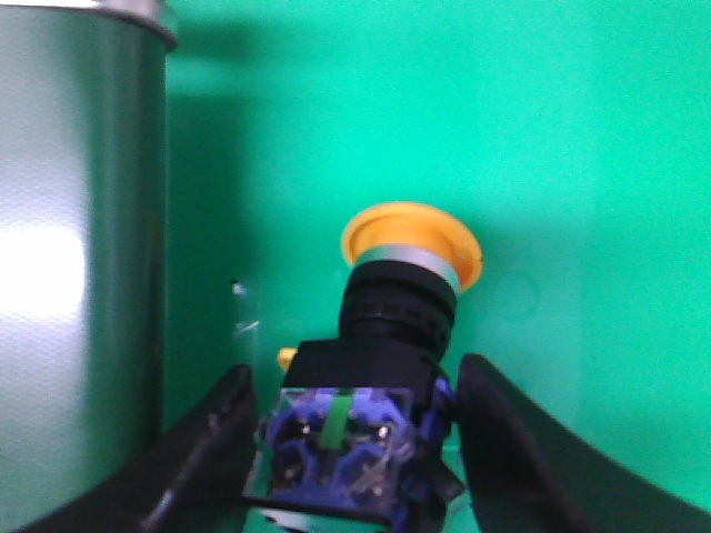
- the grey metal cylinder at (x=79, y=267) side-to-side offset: left by 5 cm
